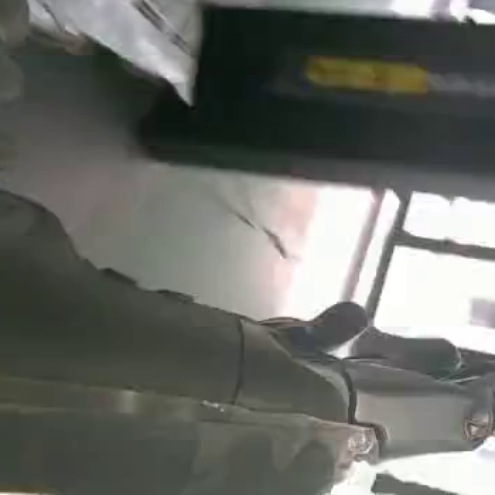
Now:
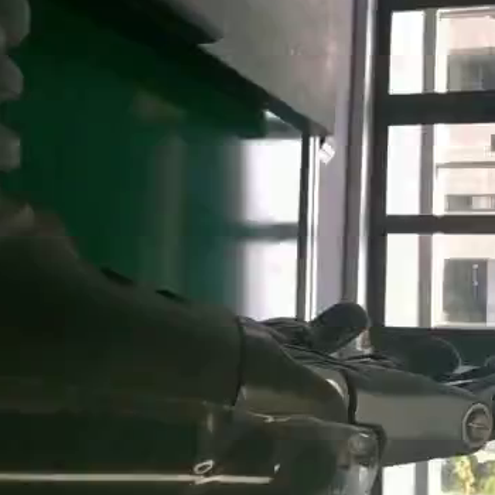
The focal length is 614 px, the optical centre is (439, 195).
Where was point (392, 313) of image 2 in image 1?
out of view
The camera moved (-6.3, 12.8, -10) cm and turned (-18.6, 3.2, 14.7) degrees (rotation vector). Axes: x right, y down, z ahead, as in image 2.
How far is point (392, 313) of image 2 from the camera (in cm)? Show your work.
In image 1: out of view, so can't triangulate
Estimated depth ~ 252.9 cm
